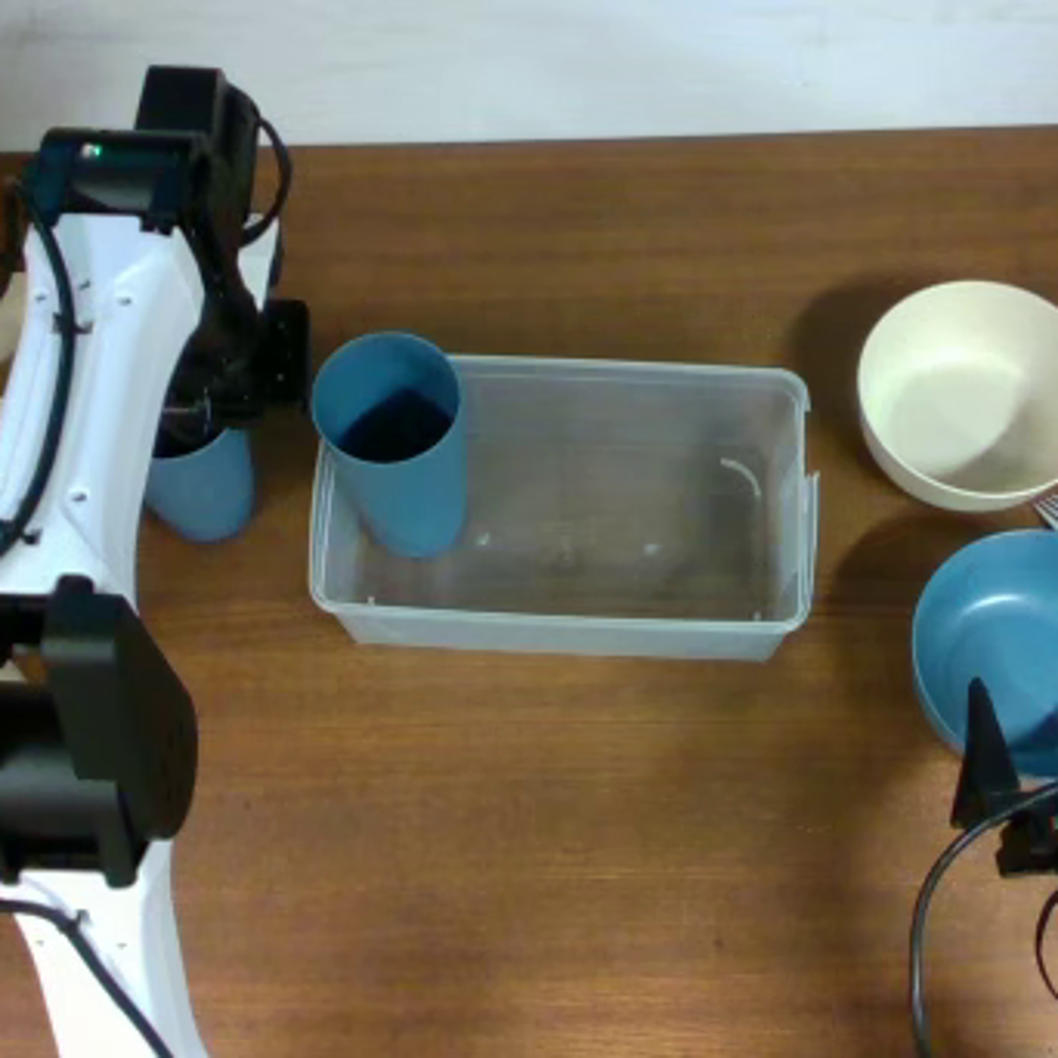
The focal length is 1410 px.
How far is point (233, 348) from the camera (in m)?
0.732
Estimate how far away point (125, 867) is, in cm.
55.5
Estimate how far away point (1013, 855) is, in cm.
72.3
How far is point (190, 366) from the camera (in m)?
0.734
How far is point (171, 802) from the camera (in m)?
0.564
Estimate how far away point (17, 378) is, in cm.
55.3
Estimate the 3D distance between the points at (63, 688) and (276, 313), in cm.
33.9
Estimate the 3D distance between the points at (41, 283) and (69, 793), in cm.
20.6
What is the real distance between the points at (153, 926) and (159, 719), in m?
0.122
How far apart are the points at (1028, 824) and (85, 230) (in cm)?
51.8
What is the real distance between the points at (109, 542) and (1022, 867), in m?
0.486
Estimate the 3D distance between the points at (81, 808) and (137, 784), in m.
0.029
